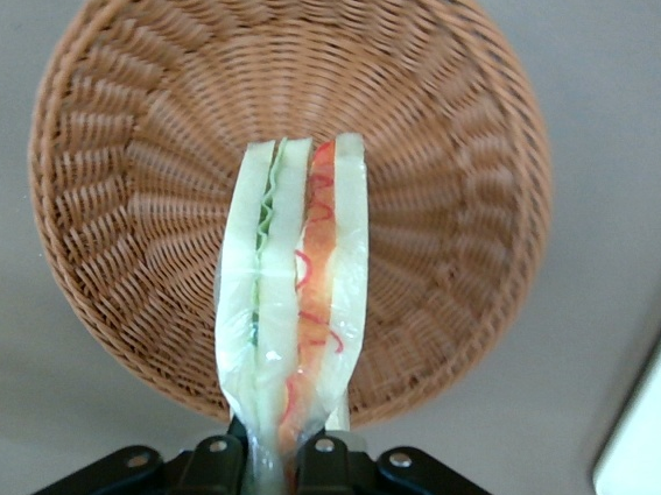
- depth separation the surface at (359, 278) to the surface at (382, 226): 15.9 cm
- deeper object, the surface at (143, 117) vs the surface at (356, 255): The surface at (143, 117)
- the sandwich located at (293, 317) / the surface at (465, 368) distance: 17.9 cm
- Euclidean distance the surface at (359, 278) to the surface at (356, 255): 0.7 cm
